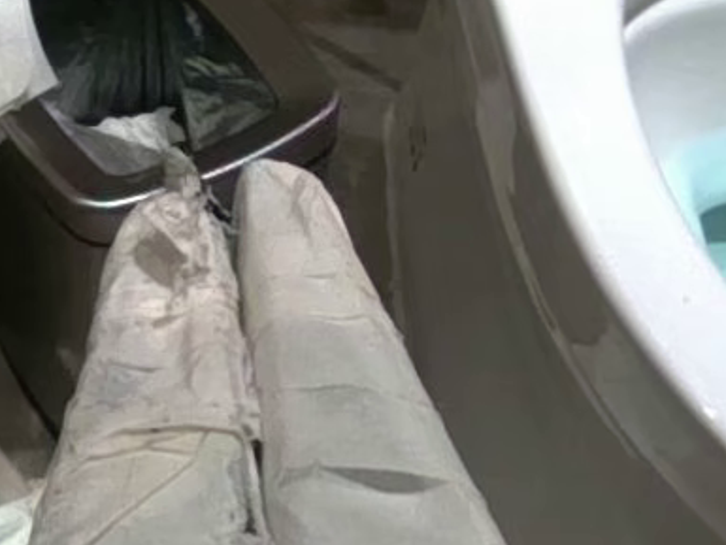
Q1. So how far away from us is the bowl at x=559, y=148 in this picture? Answer in cm.
A1. 49.9 centimetres

Q2. what is distance between the bowl at x=559, y=148 and the surface at x=268, y=87
Answer in cm.
A2. 22.5 centimetres

Q3. How far away from the viewer does the surface at x=368, y=83 sit? Answer in cm.
A3. 109.7 centimetres

Q4. What's the distance to the surface at x=461, y=212 from the camera position? Answer in cm.
A4. 62.1 centimetres

Q5. The surface at x=236, y=123 is how far from the camera? Answer in cm.
A5. 73.0 centimetres

Q6. Q: distance between the surface at x=236, y=123 and the surface at x=368, y=83? Answer in cm.
A6. 38.3 centimetres

